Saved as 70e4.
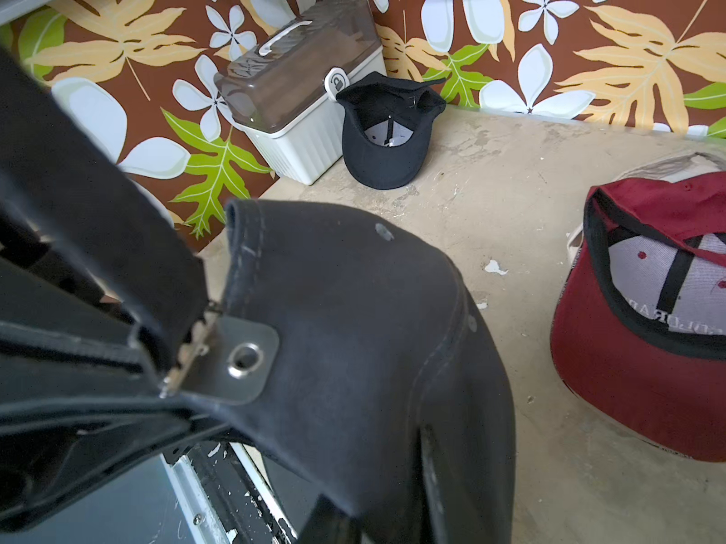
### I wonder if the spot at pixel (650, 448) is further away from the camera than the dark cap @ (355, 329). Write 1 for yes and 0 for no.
1

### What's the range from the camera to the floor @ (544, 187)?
Maybe 46.5 centimetres.

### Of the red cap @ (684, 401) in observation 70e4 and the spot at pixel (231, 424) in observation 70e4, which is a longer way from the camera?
My answer is the red cap @ (684, 401) in observation 70e4.

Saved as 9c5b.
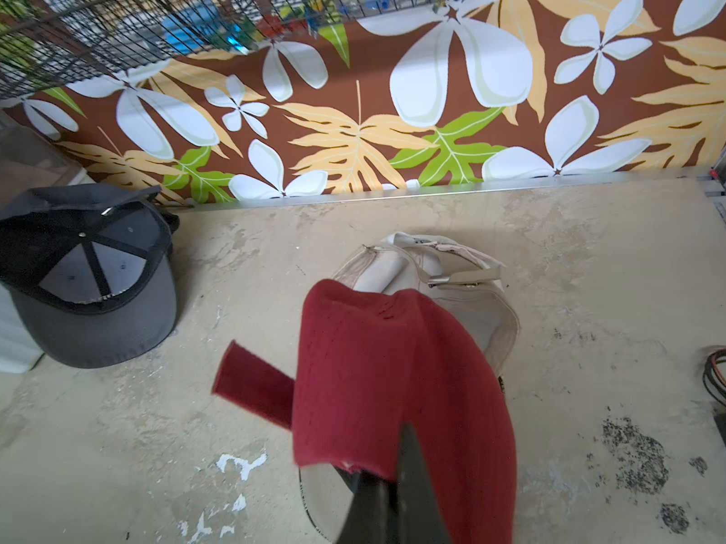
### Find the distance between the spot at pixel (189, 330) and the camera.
About 49.4 centimetres.

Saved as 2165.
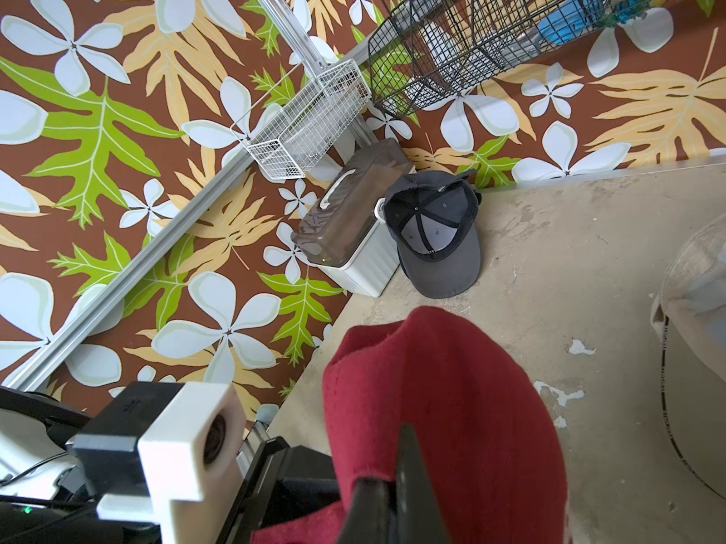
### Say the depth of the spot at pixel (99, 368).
60.1 centimetres from the camera.

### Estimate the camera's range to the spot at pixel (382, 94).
The depth is 73.3 centimetres.

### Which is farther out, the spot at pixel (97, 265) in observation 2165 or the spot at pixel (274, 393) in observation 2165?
The farther one is the spot at pixel (274, 393) in observation 2165.

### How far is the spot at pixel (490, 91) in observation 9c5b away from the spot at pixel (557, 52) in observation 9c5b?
They're about 8.2 centimetres apart.

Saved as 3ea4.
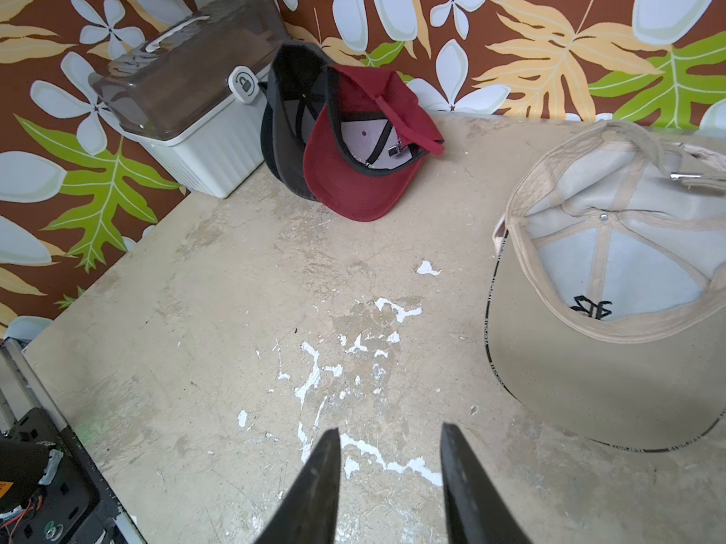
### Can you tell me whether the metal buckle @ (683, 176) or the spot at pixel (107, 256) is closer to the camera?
The metal buckle @ (683, 176), I think.

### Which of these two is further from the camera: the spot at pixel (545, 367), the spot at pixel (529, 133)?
That's the spot at pixel (529, 133).

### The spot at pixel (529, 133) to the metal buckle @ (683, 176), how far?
Estimated: 26.7 centimetres.

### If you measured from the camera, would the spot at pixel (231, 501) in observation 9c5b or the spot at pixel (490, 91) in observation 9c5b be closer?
The spot at pixel (231, 501) in observation 9c5b is in front.

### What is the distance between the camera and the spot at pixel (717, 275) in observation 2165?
About 27.8 centimetres.

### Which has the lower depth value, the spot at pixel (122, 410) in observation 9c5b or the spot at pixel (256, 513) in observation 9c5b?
The closer one is the spot at pixel (256, 513) in observation 9c5b.

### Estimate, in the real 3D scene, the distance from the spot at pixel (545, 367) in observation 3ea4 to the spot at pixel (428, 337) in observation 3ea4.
roughly 12.6 centimetres

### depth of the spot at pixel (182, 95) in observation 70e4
62.3 centimetres or so.

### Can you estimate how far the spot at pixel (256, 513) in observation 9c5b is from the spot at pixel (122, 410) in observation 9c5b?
About 25.7 centimetres.

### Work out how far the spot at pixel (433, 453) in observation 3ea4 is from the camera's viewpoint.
Roughly 28.1 centimetres.

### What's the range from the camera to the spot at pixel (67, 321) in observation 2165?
Close to 56.7 centimetres.

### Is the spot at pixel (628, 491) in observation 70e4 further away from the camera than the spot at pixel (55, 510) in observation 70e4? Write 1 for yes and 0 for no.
1

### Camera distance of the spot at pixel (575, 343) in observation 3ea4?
Roughly 24.8 centimetres.

